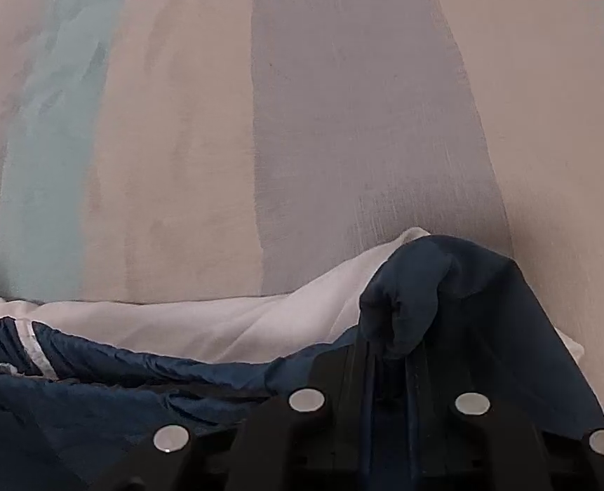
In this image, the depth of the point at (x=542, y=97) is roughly 23.1 centimeters.
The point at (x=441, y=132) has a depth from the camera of 24.5 centimeters.
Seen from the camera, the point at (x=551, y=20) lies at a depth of 23.9 centimeters.
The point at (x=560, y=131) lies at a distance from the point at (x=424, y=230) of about 10.7 centimeters.
